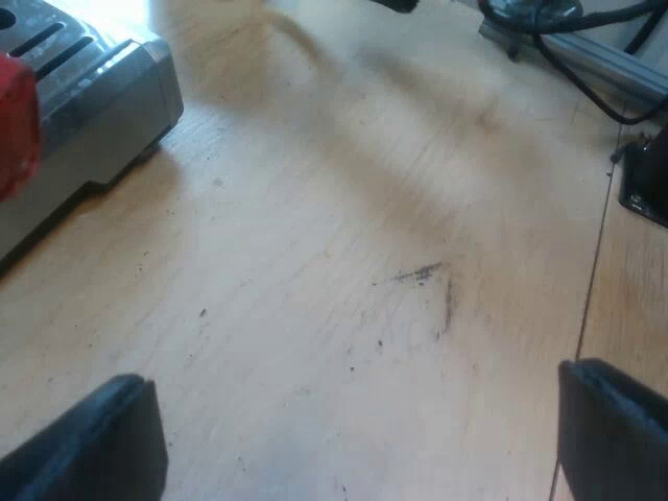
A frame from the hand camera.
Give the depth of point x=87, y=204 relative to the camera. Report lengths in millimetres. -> 311 mm
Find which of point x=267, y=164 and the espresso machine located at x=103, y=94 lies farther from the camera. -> Point x=267, y=164
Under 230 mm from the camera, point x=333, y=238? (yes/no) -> No
